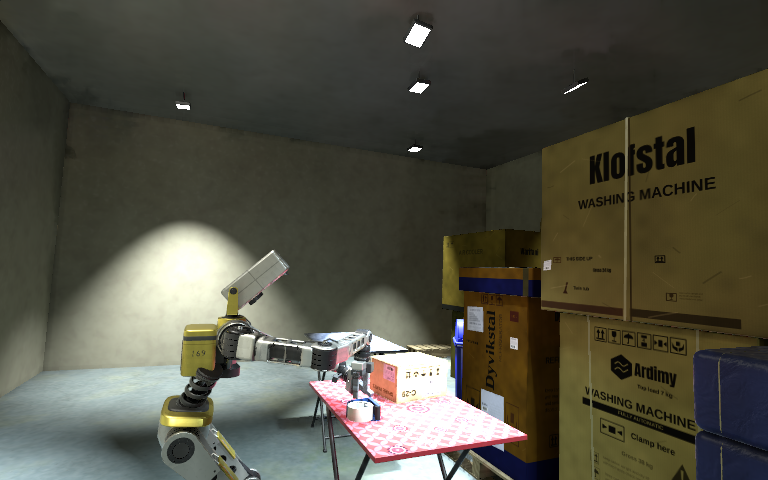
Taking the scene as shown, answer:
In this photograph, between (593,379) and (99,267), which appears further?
(99,267)

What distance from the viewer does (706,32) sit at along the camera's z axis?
322.7 cm

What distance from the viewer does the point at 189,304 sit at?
552.3cm

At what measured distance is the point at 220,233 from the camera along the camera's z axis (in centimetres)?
572.8

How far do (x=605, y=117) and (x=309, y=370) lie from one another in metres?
4.89

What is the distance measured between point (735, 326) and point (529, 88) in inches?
136.12

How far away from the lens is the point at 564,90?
3883mm

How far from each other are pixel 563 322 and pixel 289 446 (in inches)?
85.99

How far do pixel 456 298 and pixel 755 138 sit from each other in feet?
13.23

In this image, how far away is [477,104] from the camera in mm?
4738

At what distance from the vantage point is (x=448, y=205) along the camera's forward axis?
23.691 feet

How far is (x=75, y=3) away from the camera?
3.16 meters

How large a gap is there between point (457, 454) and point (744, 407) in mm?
2269

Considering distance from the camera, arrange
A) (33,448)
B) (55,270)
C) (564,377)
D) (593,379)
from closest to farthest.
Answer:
(593,379) < (564,377) < (33,448) < (55,270)

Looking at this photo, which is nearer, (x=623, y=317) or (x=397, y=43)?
(x=623, y=317)

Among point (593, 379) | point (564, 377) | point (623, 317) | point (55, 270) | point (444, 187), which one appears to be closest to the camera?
point (623, 317)

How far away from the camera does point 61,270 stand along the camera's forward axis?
16.392ft

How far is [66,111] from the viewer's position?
5034 millimetres

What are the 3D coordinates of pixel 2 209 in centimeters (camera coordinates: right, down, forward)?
(-342.8, -27.4, 367.8)

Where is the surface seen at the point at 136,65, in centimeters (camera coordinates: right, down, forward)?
(-248.8, -175.4, 411.4)

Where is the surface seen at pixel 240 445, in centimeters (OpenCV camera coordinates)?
(-106.5, 152.5, 303.8)

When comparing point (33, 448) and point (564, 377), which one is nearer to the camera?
point (564, 377)

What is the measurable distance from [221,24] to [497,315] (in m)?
3.14
